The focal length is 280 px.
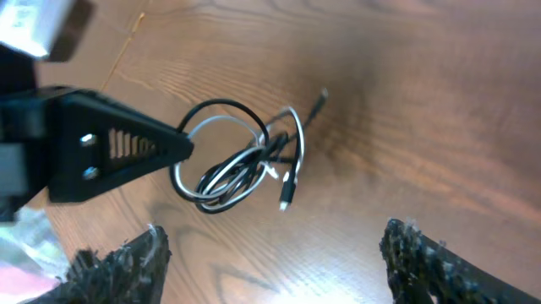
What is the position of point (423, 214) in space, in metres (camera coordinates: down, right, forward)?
(0.065, 0.159, 0.279)

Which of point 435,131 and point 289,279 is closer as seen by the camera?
point 435,131

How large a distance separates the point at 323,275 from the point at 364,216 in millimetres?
83

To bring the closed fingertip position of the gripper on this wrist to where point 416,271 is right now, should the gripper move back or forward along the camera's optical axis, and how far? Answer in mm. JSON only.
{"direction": "back", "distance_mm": 25}

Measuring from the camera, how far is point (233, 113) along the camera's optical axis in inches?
18.98

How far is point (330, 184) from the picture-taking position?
34.3 cm

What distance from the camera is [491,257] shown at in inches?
9.46

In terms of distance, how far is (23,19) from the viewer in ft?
0.453

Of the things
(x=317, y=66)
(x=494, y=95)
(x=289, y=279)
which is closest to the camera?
(x=494, y=95)

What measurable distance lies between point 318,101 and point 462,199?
21.0 centimetres

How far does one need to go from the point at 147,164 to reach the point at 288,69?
31.7 cm

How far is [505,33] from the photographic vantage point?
0.950 feet

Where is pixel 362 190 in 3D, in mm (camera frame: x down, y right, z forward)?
(47, 110, 320)

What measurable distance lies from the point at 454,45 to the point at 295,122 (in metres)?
0.213

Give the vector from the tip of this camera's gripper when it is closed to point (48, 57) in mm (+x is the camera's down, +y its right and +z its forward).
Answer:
(-86, -121, 55)

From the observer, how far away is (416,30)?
0.346 metres

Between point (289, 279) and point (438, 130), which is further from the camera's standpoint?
point (289, 279)

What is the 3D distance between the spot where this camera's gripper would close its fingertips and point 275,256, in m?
0.279

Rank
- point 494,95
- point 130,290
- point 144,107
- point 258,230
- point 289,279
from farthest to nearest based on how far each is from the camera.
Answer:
point 144,107 → point 258,230 → point 289,279 → point 494,95 → point 130,290

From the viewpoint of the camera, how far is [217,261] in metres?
0.402

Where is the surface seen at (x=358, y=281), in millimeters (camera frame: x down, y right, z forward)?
(140, 97, 292)

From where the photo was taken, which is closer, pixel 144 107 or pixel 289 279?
pixel 289 279

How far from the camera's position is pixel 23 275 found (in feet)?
2.830

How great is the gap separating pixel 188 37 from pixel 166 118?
213mm

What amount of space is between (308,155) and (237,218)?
14.2 centimetres

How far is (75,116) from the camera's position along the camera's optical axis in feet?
0.504

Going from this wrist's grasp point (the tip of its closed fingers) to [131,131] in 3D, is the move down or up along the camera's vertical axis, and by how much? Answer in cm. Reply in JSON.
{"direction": "up", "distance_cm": 4.7}
